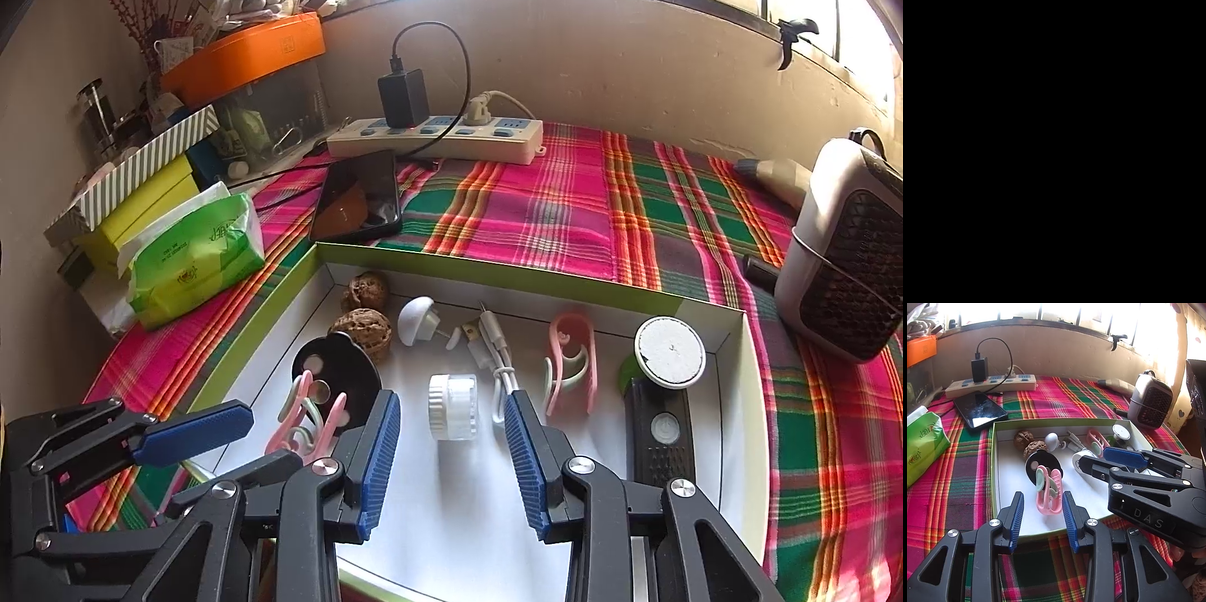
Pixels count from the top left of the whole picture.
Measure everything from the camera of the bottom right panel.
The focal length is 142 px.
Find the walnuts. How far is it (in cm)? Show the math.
Pixel: (1033, 448)
Edges: (1023, 453), (1045, 443)
Span in the image = sqrt((1045 - 1023)^2 + (453 - 443)^2) = 24 px
Real span ≈ 2.8 cm
Depth = focal length * real span / span in the image = 142 * 2.8 / 24 = 16.6 cm
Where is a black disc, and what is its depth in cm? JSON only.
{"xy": [1042, 461], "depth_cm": 15.1}
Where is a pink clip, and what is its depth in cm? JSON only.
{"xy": [1049, 494], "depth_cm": 13.1}
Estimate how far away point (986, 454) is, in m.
0.186
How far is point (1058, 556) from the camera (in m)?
0.114
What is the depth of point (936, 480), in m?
0.149
